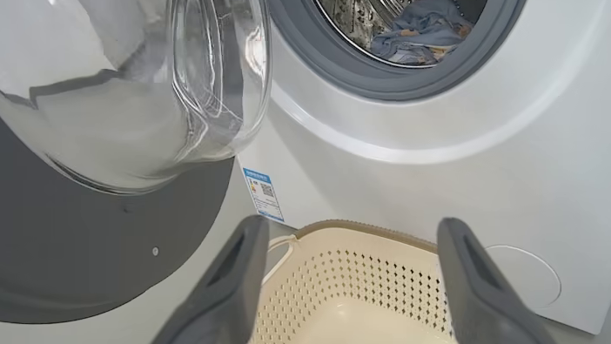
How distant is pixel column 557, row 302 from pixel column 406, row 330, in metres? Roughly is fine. 0.19 m
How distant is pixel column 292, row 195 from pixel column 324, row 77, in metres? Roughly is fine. 0.23 m
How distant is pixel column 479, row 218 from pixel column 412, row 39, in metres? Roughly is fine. 0.28 m
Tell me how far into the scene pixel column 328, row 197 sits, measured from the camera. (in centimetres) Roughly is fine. 64 cm
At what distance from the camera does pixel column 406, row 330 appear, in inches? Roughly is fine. 22 in
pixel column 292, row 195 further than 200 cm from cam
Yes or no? No
